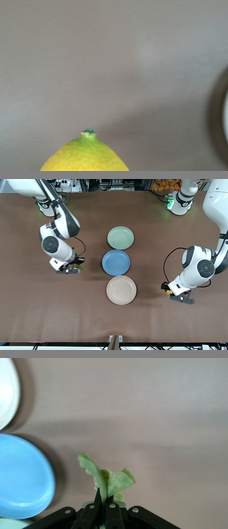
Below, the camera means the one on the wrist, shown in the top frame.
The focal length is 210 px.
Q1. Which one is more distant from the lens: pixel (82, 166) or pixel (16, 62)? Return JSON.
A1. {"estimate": "pixel (16, 62)"}

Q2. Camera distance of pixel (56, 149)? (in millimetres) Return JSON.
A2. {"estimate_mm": 278}

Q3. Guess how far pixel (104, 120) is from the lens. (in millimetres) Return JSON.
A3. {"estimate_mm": 288}

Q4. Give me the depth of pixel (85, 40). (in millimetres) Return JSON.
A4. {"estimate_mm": 291}

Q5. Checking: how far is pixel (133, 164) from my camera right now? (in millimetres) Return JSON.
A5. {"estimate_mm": 288}

